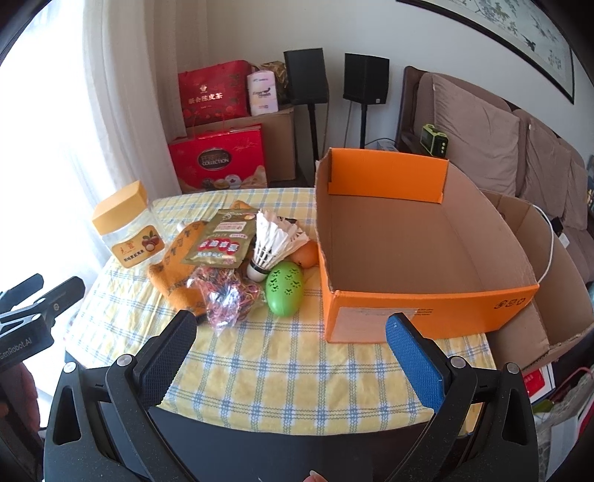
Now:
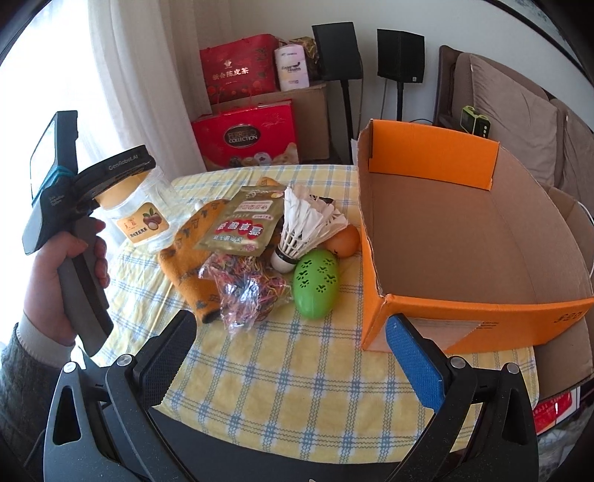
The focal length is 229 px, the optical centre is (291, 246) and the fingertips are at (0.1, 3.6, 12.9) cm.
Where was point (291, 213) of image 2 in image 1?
[263, 232]
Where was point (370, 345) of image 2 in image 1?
[332, 336]
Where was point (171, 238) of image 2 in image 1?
[161, 256]
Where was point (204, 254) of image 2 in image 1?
[189, 268]
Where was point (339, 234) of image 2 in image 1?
[301, 248]
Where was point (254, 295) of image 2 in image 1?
[235, 299]
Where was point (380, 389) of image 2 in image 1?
[343, 370]
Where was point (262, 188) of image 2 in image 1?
[236, 210]
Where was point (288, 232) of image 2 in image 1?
[260, 248]
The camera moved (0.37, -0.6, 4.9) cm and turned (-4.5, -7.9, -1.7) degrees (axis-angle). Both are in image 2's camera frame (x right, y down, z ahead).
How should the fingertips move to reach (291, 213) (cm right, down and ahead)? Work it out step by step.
In image 1: (263, 232)
Lens distortion: small
With the camera's turn undone = (263, 232) rotated by (4.5, 7.9, 1.7) degrees = (295, 214)
Disparity in x = 295 - 291 = 4 px, too small to triangulate
Depth ≈ 19.7 cm
Right of the camera = (x - centre x) * depth / focal length = (291 - 291) * 19.7 / 229 = 0.0 cm
Down from the camera = (y - centre y) * depth / focal length = (213 - 246) * 19.7 / 229 = -2.8 cm
Offset = (right, down, depth) - fingertips = (0.0, -2.8, 19.7) - (0.1, 3.6, 12.9) = (-0.1, -6.4, 6.8) cm
Would the fingertips close on that exact spot? no
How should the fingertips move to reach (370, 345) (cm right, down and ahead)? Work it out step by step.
In image 1: (332, 336)
Lens distortion: too large to triangulate
Depth ≈ 15.3 cm
Right of the camera ≈ 6.0 cm
Down from the camera ≈ 7.4 cm
Offset = (right, down, depth) - fingertips = (6.0, 7.4, 15.3) - (0.1, 3.6, 12.9) = (5.9, 3.8, 2.4) cm
Would the fingertips close on that exact spot? no
